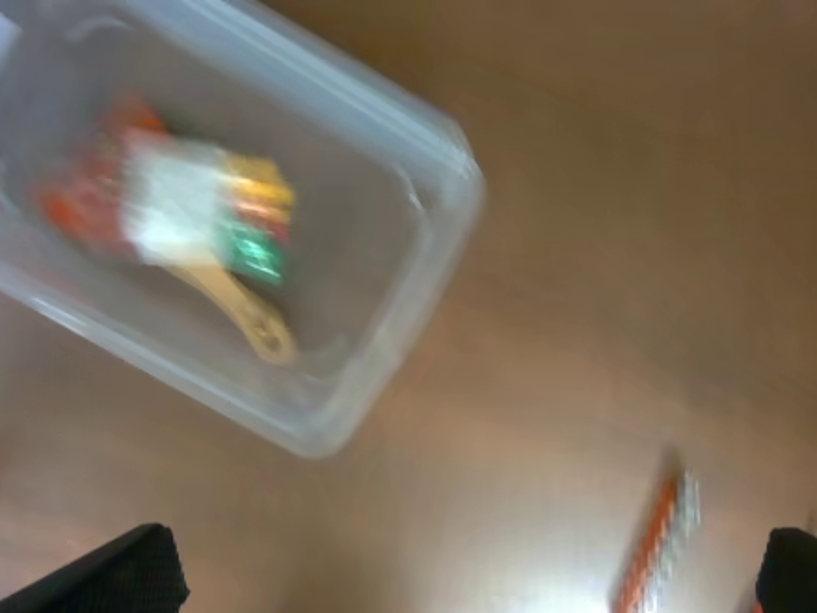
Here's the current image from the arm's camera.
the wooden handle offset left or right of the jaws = Left by 14.1 cm
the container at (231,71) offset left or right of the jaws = Left by 15.5 cm
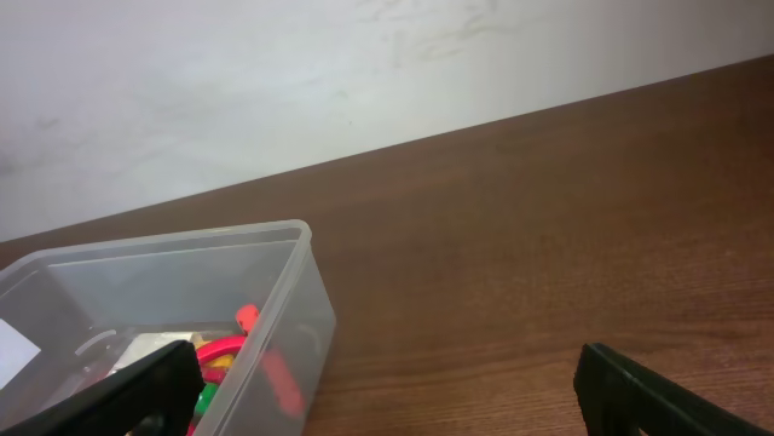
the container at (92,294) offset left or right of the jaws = Left by 29.3 cm
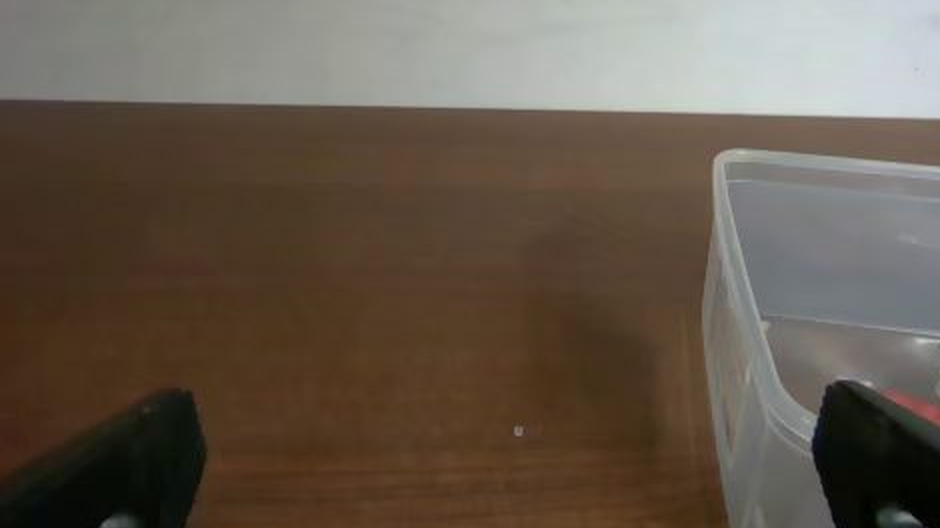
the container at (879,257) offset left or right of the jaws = Right by 19.5 cm
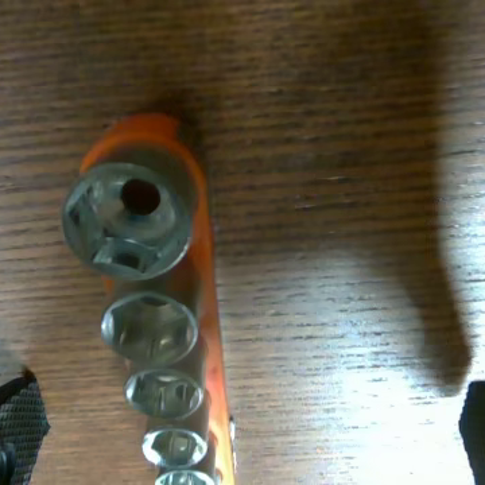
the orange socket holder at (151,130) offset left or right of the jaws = Left by 1.3 cm
